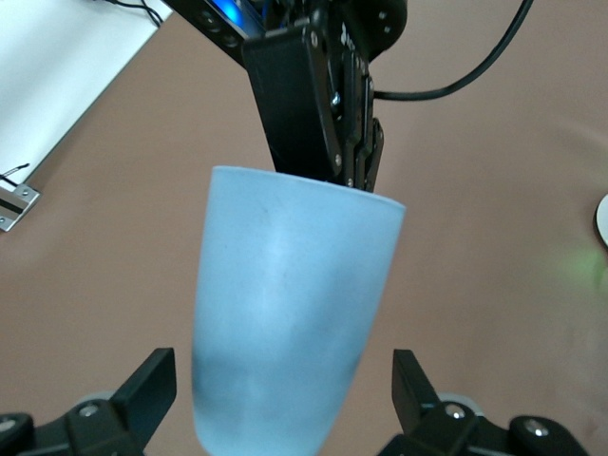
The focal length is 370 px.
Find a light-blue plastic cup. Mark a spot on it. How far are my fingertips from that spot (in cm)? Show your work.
Where the fingertips would meet: pixel (283, 371), depth ≈ 16.4 cm
Light-blue plastic cup: pixel (296, 252), depth ≈ 13.0 cm
Forward = object depth - fingertip depth = 13.0 - 16.4 = -3.4 cm
Right of the fingertips ≈ 0.7 cm
Down from the fingertips ≈ -5.5 cm
Straight-line distance = sqrt(forward^2 + right^2 + down^2) = sqrt((-3.4)^2 + 0.7^2 + (-5.5)^2) = 6.5 cm
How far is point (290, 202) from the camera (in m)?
0.128
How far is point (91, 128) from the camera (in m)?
0.677
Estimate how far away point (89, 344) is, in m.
0.578
